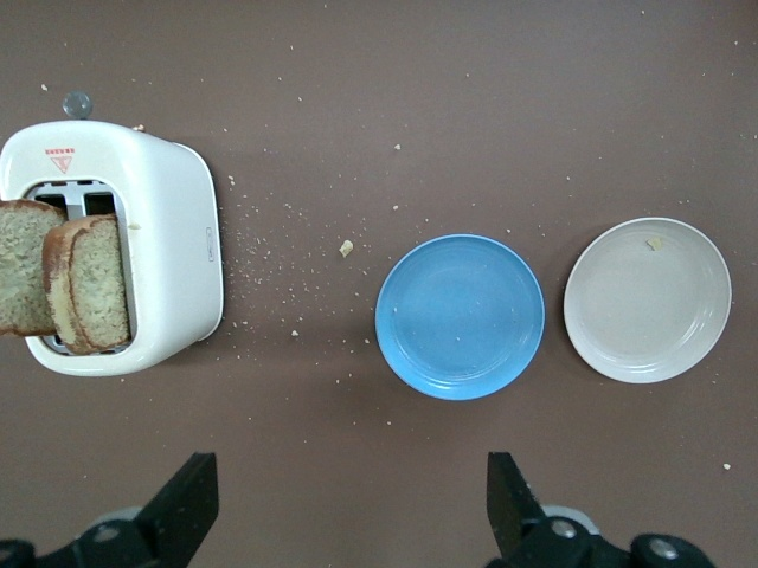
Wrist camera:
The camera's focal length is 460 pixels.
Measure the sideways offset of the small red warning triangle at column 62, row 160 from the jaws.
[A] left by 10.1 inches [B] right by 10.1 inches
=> A
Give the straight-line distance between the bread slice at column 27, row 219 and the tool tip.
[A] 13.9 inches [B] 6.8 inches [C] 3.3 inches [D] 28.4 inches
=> A
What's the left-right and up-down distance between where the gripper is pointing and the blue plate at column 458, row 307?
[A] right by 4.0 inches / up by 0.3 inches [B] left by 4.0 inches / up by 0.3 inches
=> A
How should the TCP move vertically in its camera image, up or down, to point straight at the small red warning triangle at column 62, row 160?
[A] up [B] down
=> A
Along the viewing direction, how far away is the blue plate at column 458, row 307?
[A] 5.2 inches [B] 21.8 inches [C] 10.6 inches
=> B
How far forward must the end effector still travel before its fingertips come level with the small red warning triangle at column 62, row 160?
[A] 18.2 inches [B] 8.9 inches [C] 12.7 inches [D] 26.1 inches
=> B
